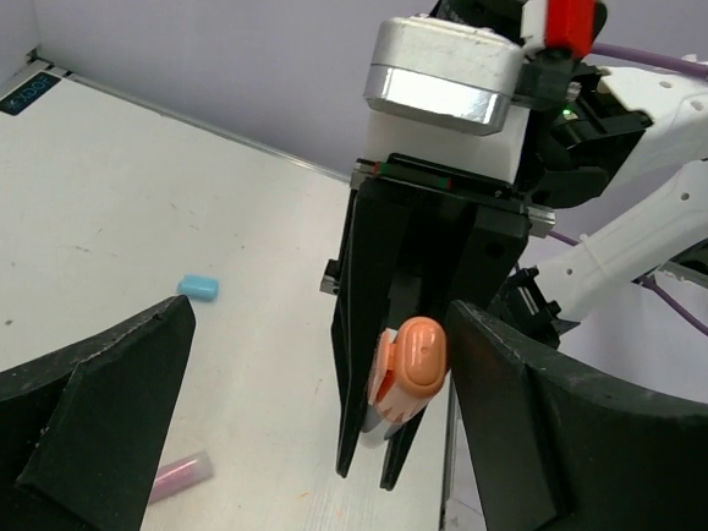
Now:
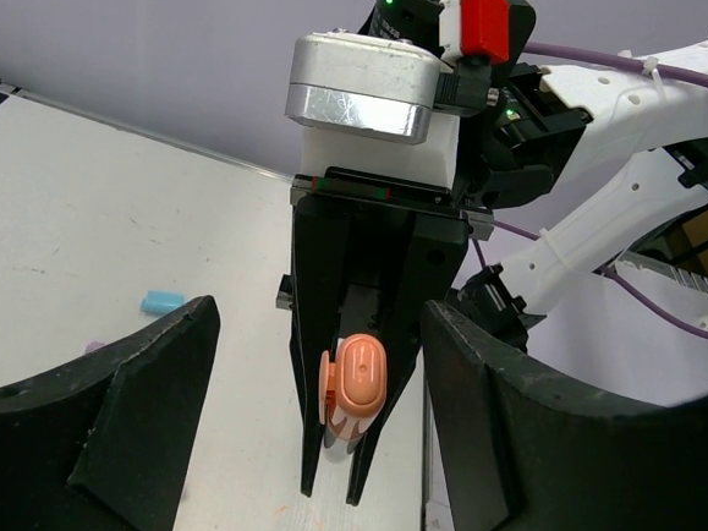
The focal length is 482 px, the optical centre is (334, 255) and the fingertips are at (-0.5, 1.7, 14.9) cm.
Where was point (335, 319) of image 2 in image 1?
[385, 304]
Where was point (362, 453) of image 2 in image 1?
[401, 439]
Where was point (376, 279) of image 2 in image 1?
[418, 271]
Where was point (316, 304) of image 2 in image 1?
[368, 287]
